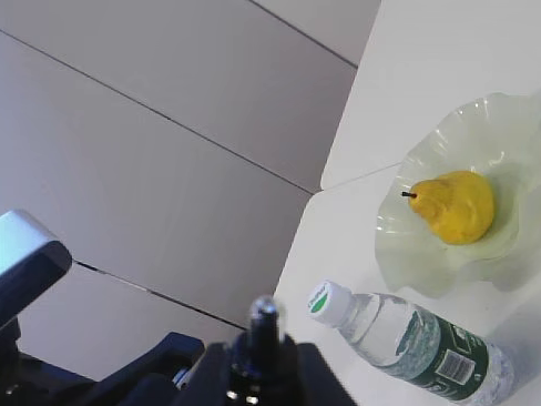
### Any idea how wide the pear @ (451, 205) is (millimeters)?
70

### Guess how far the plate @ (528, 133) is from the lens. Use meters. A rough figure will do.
0.51

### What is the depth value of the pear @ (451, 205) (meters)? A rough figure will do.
0.52

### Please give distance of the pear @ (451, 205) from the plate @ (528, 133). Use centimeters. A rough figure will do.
10

